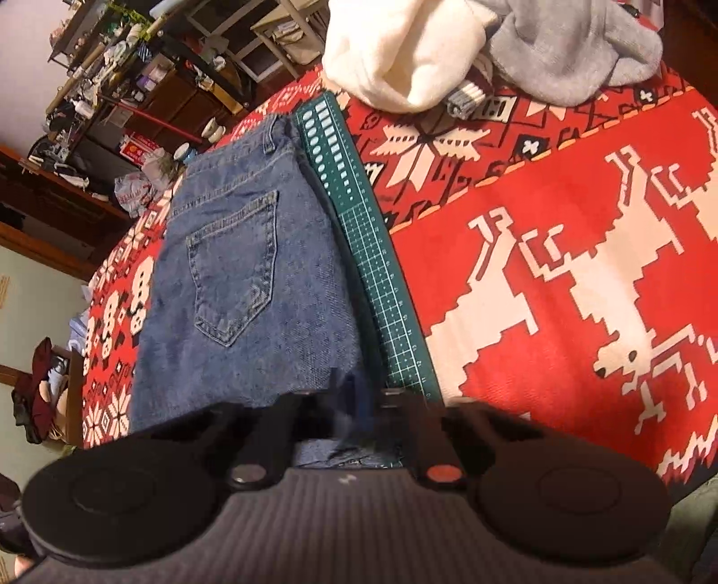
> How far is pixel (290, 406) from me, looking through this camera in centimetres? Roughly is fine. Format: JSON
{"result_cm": 9}
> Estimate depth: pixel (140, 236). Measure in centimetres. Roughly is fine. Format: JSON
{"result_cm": 51}
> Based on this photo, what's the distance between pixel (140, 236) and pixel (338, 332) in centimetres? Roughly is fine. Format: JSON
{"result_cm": 49}
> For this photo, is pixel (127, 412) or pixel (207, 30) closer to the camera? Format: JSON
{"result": "pixel (127, 412)"}
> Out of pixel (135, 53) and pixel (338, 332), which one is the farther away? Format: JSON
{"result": "pixel (135, 53)"}
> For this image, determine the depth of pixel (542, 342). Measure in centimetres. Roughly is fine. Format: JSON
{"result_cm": 16}
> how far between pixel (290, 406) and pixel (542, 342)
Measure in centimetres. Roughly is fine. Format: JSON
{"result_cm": 14}
